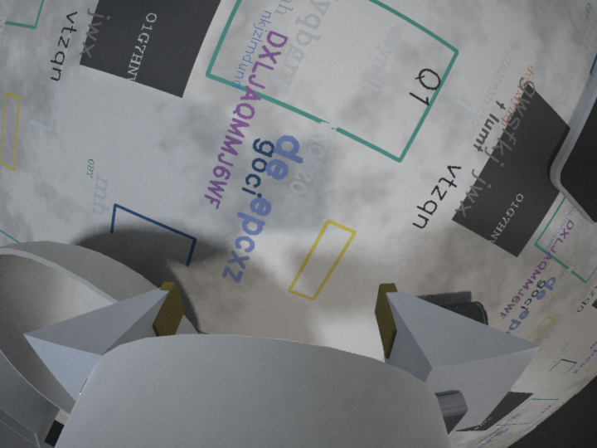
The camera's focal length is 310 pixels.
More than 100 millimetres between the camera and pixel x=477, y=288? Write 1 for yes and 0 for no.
1
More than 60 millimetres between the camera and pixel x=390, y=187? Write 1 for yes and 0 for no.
1
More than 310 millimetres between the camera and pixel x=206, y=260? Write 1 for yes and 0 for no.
0
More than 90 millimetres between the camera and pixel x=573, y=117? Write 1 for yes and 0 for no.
1
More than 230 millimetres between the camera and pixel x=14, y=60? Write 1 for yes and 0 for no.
0
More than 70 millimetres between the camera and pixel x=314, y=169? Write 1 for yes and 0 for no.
1
